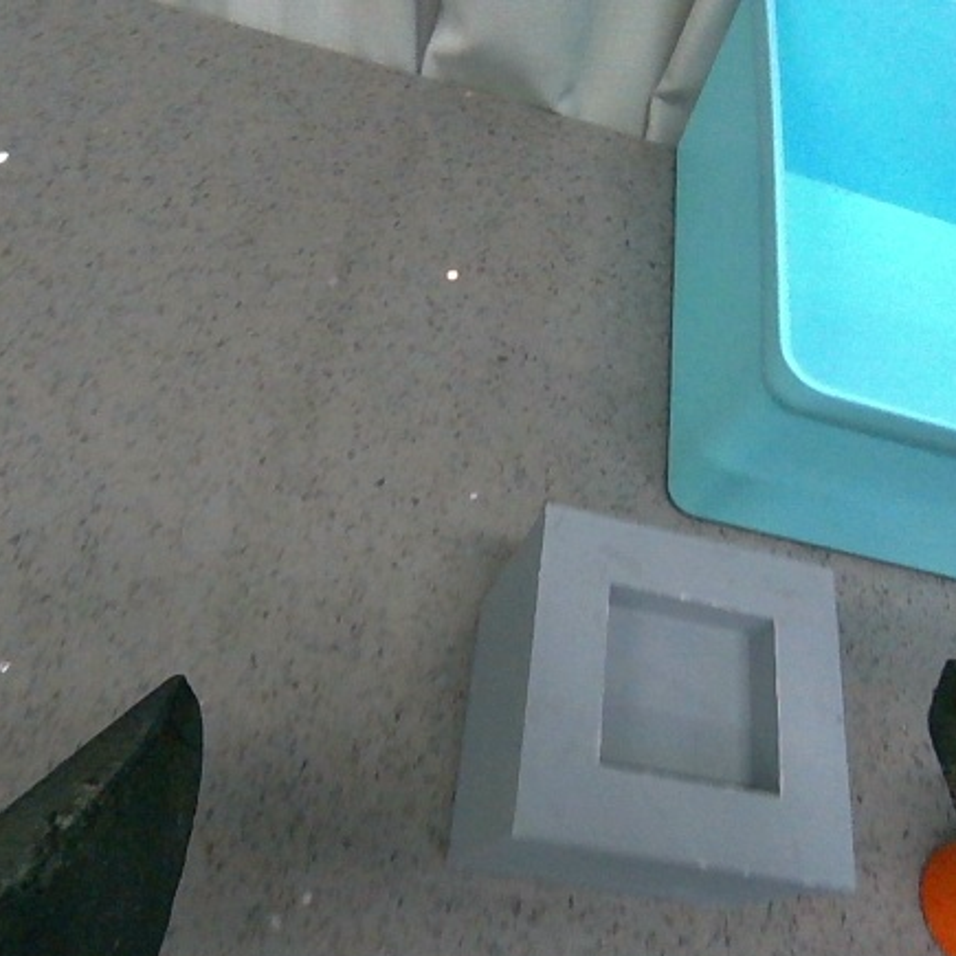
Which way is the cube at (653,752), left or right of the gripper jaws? Right.
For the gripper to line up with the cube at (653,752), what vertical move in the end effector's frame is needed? 9.9 centimeters down.
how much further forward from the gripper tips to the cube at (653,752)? Approx. 9.6 centimeters.
